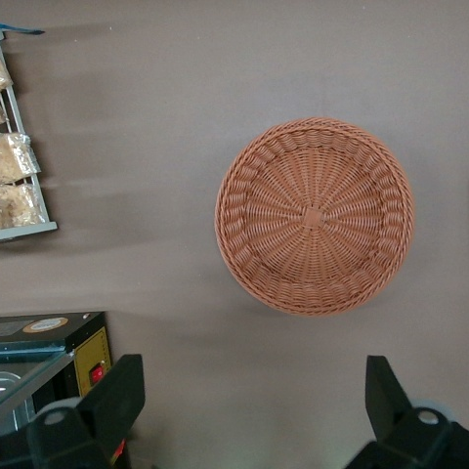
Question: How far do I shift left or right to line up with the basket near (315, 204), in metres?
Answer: 0.060 m to the right

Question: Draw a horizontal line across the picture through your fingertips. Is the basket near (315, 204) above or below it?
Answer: Above

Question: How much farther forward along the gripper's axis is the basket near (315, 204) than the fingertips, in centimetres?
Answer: About 44.3 cm

